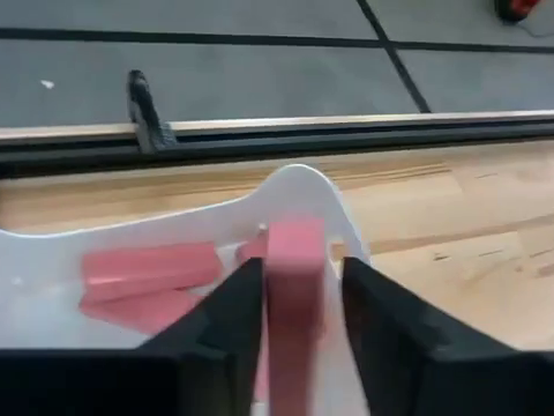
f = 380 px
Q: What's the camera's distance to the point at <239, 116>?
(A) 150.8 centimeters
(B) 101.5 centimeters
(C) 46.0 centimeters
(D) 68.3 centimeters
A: (A)
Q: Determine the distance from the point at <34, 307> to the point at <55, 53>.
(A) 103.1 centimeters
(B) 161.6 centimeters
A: (B)
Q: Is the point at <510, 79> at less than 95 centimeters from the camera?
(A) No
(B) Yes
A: (A)
